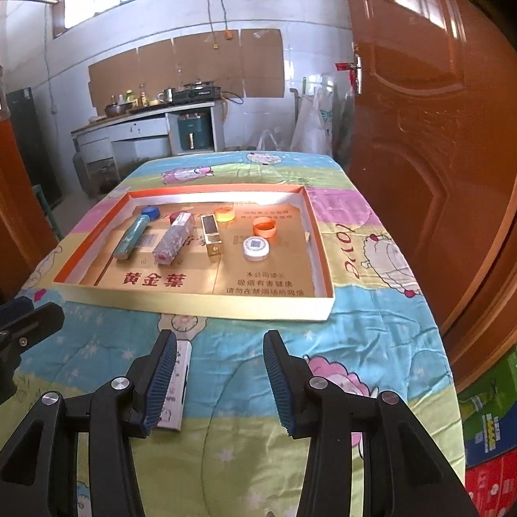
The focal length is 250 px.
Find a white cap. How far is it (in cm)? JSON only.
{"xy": [256, 246], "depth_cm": 27.1}
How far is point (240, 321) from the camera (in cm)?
21.9
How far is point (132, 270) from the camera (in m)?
0.284
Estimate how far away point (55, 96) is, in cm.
165.6
